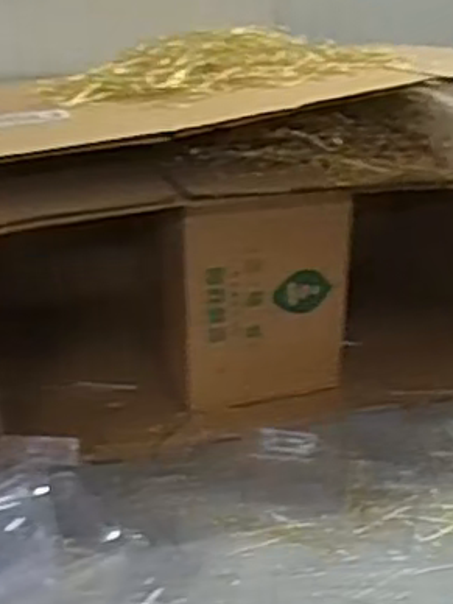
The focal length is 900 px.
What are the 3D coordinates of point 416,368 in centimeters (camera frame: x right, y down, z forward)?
(19.7, 6.9, 92.1)

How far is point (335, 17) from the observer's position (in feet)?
3.559

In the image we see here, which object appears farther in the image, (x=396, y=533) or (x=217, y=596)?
(x=396, y=533)

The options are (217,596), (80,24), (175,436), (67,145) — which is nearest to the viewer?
(217,596)

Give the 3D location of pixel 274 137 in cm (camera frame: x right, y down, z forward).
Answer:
(3.6, -12.0, 67.6)

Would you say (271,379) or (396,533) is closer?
(396,533)

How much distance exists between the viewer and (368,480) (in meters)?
0.694

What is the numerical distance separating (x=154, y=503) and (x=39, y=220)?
0.224 meters

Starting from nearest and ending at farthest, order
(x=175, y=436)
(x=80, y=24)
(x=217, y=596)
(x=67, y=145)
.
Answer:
1. (x=217, y=596)
2. (x=67, y=145)
3. (x=175, y=436)
4. (x=80, y=24)

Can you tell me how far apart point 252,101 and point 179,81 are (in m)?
0.065

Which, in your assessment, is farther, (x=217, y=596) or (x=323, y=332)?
(x=323, y=332)

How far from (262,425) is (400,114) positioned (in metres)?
0.276

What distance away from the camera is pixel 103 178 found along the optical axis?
659 mm

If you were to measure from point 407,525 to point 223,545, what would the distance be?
0.139 m

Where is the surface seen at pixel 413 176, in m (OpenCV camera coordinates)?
(0.138, -0.092, 0.670)

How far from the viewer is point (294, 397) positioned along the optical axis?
792 millimetres

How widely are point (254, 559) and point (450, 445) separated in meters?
0.232

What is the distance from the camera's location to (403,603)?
57.8 cm

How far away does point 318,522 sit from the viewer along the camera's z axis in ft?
2.131

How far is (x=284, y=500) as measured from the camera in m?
0.673

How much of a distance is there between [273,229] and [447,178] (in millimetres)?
151

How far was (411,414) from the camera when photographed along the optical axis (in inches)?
31.72

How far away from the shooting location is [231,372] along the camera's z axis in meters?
0.786
